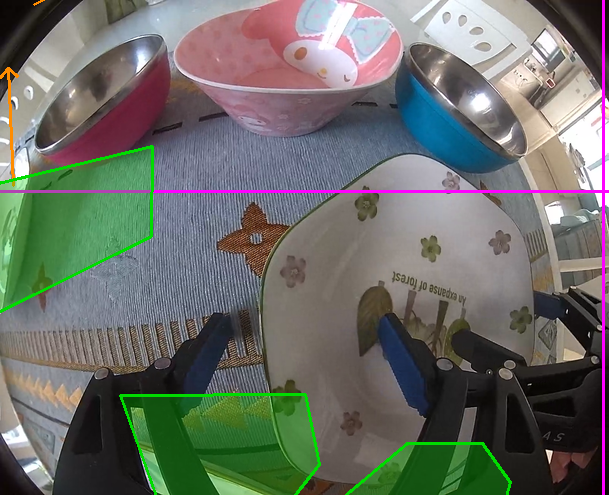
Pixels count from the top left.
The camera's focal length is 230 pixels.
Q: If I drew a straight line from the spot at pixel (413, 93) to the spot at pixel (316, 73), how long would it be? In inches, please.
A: 3.4
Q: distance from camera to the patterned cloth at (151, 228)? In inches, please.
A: 4.8
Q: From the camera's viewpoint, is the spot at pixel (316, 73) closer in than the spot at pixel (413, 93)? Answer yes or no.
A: no
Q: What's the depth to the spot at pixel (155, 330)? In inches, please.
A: 4.3
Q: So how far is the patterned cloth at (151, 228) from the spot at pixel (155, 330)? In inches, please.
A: 2.4
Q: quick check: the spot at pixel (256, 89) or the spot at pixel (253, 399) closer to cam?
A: spot at pixel (256, 89)
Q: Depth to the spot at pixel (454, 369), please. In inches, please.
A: 2.5
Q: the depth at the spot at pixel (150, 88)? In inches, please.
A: 3.6
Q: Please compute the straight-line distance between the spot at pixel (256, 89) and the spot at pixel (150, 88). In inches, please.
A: 3.1
